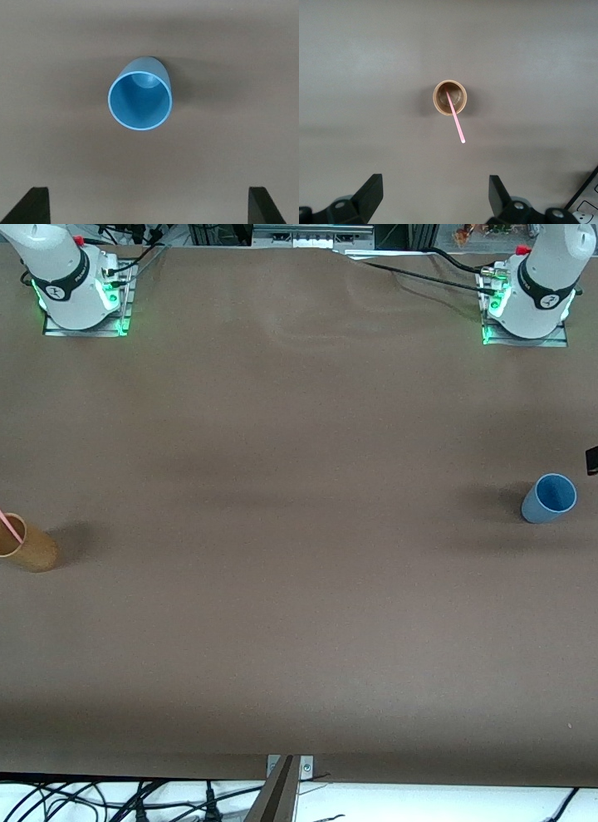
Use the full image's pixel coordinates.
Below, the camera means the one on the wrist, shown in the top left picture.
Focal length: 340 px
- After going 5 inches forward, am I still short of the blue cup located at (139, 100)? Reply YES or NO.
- YES.
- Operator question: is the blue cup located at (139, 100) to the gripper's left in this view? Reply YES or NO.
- YES.
